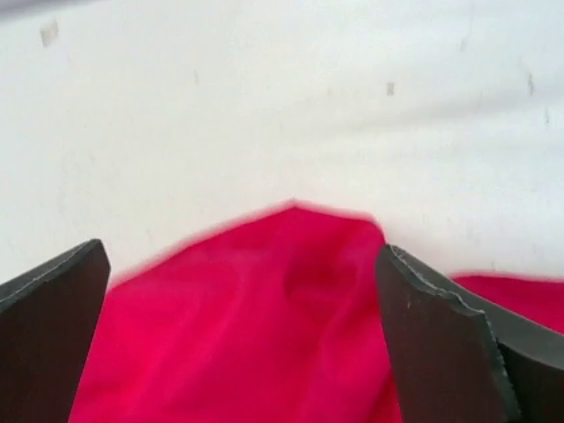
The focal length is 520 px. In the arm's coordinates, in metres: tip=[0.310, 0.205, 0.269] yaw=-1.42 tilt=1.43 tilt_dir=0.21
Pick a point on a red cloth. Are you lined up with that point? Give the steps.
Red cloth: at (239, 378)
Where the gripper would land if lowered vertically: (371, 385)
Offset right in the picture ≈ -0.088 m
Offset up in the picture ≈ 0.011 m
Picture right, in the arm's axes = (cos(yaw), sin(yaw)) = (cos(-1.42), sin(-1.42)) = (0.150, -0.989)
Picture up, in the arm's axes = (-sin(yaw), cos(yaw)) = (0.989, 0.150)
Move = offset right · picture right + offset up · picture up = -0.088 · (0.150, -0.989) + 0.011 · (0.989, 0.150) = (-0.002, 0.089) m
Goal = tip + move = (0.310, 0.205) + (-0.002, 0.089) = (0.308, 0.294) m
Distance to move = √((-0.002)² + 0.089²) = 0.089 m
Lined up (within 0.02 m)? 0.089 ≥ 0.02, so no
